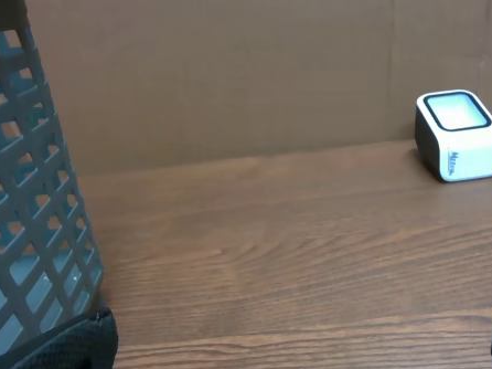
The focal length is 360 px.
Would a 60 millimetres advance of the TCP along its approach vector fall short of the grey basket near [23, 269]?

Yes

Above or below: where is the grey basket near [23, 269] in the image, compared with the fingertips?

Above

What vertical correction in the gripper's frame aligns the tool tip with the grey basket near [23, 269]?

67 millimetres down

